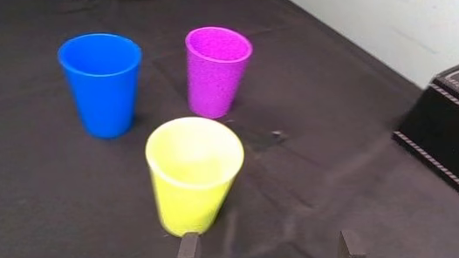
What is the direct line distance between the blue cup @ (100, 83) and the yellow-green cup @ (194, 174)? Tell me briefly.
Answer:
Roughly 10.4 centimetres in a straight line.
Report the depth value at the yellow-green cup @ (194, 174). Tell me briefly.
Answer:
Approximately 28.0 centimetres.
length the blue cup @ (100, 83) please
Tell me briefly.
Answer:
Somewhere around 9.3 centimetres.
